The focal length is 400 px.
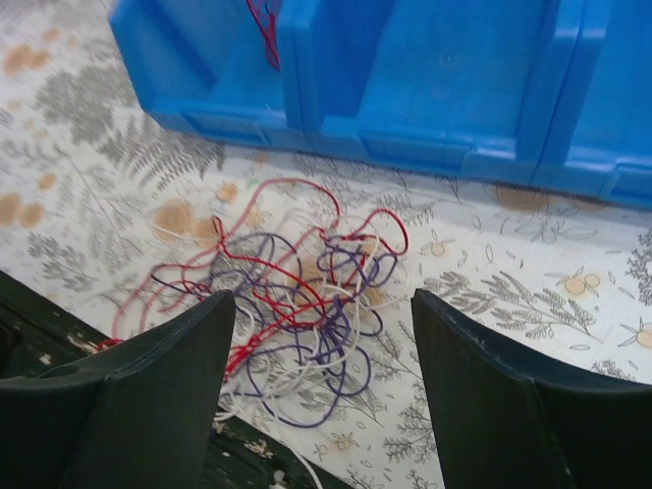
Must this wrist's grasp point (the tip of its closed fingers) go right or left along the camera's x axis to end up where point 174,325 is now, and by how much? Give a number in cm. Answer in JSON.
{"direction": "left", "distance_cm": 3.9}

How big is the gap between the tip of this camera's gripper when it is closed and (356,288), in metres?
0.147

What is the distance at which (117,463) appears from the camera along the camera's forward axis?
70 mm

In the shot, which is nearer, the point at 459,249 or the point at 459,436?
the point at 459,436

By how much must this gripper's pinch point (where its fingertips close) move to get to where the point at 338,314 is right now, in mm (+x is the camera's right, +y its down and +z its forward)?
(10, 28, 142)

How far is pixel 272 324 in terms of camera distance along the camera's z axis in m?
0.302

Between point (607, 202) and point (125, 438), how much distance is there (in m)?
0.304

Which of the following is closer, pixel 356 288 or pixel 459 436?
pixel 459 436

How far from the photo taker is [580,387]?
6.1cm

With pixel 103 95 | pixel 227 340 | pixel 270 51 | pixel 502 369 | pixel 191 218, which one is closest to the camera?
pixel 502 369

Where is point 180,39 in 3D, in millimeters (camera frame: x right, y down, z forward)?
(-124, -179, 339)

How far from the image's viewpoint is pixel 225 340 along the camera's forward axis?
0.454 feet

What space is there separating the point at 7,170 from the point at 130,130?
163 mm

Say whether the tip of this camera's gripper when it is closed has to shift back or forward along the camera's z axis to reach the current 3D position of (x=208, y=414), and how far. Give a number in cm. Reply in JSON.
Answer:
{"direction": "back", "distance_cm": 3.0}

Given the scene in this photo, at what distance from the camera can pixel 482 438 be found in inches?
3.33

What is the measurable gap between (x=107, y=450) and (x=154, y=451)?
0.062ft

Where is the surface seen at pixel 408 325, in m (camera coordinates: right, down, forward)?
(0.056, 0.053, 0.276)

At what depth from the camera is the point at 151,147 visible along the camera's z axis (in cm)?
39.3

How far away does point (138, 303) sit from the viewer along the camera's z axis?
342mm

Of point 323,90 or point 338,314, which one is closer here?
point 323,90

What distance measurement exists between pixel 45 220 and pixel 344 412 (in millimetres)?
355

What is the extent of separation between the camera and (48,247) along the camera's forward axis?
390 millimetres

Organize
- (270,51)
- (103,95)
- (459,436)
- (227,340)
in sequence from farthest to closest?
(103,95) > (270,51) > (227,340) > (459,436)

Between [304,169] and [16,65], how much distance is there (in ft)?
1.435

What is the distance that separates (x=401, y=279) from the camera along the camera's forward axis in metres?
0.287

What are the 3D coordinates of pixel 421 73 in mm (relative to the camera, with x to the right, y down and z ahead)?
(79, -146, 332)

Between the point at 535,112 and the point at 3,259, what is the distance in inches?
19.18
